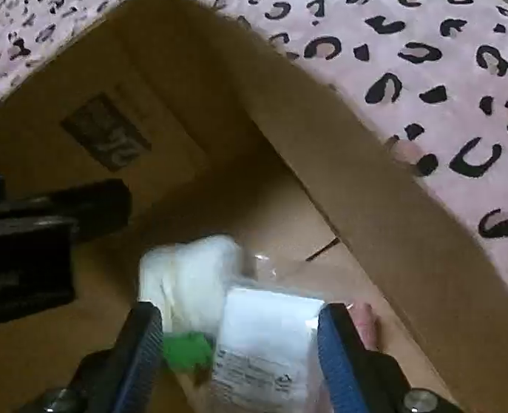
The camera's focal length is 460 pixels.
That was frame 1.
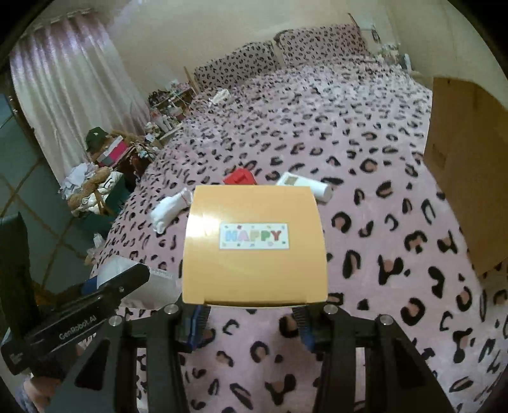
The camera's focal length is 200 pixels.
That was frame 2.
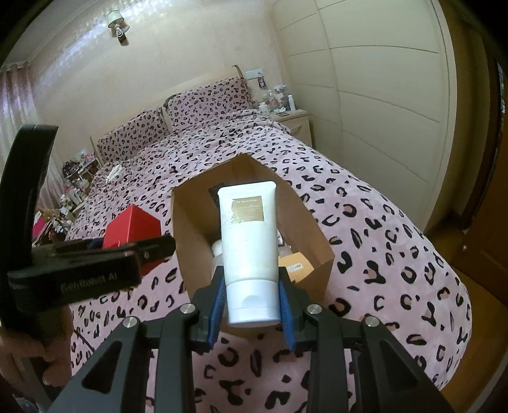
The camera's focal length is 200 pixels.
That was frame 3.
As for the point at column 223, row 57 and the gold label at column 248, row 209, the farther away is the point at column 223, row 57.
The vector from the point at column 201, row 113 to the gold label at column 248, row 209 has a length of 1653 mm.
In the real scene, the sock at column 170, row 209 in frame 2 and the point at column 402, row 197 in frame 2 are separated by 469 mm, point to point.
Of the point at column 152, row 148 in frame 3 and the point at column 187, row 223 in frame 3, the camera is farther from the point at column 152, row 148 in frame 3.
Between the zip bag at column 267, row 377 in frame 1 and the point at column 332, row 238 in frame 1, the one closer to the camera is the zip bag at column 267, row 377 in frame 1.
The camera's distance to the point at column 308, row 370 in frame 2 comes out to 174 mm.
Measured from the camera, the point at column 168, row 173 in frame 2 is 650 mm away.
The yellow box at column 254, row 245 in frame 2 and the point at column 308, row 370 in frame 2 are 208 mm apart.
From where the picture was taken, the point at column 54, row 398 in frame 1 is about 78 mm away.
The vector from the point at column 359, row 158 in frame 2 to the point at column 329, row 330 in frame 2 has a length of 346 mm.
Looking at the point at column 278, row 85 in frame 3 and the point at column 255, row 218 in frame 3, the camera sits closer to the point at column 255, row 218 in frame 3.
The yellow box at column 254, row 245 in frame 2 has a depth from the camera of 78 mm.
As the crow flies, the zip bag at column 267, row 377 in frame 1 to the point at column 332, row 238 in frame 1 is 106 mm.
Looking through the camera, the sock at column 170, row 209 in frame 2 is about 431 mm away.
